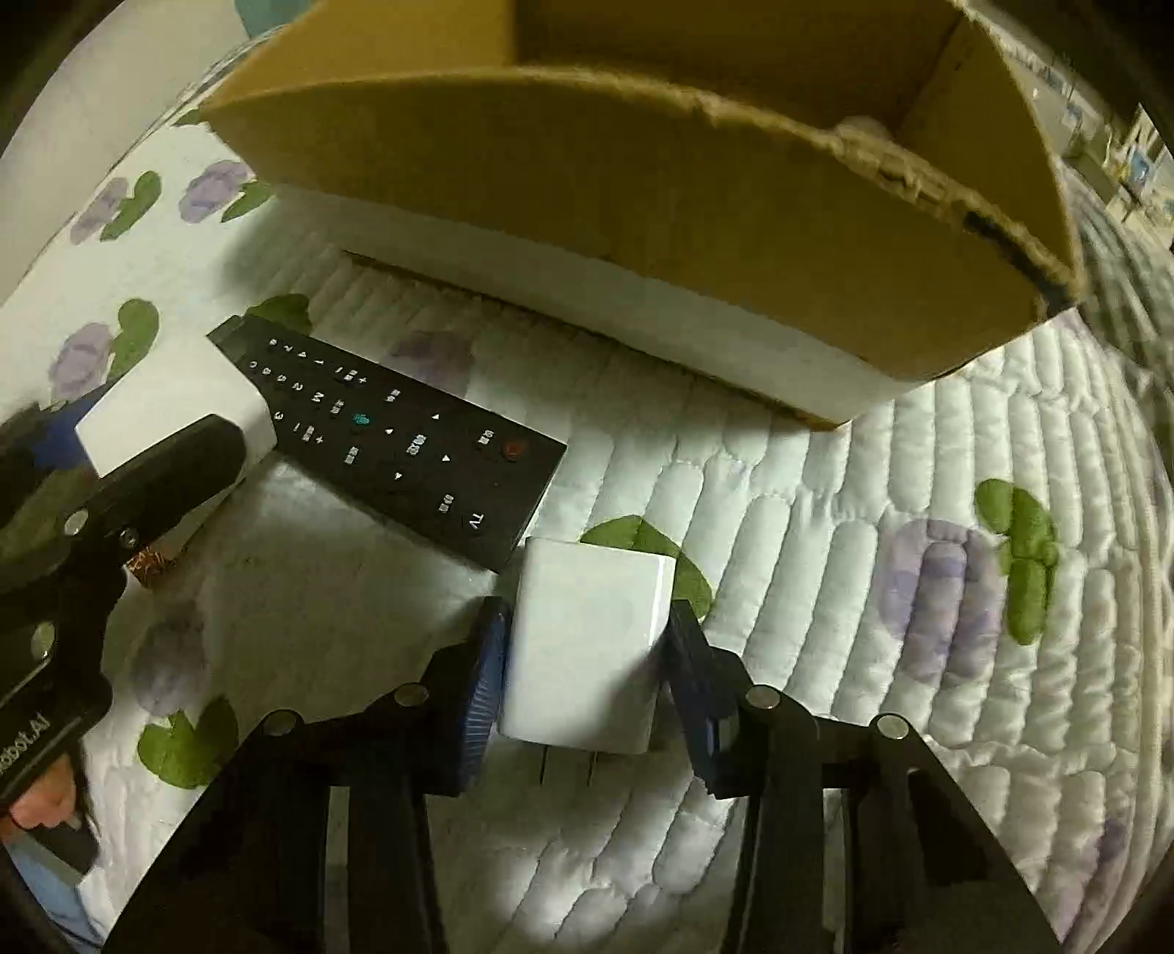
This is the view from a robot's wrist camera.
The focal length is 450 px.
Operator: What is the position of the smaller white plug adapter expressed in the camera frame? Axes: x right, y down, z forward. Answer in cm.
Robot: (0.0, 3.7, 10.4)
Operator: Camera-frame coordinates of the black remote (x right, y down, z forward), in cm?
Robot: (-5.5, -1.6, 12.2)
